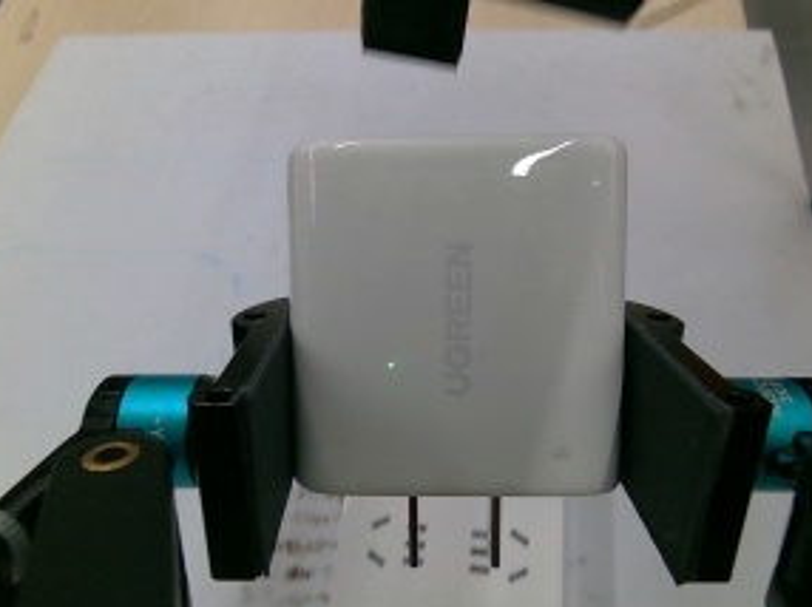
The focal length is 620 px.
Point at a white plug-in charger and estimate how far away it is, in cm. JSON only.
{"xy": [458, 234], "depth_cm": 8.4}
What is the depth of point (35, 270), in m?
0.357
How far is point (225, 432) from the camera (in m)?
0.069
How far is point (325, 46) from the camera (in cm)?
42.0
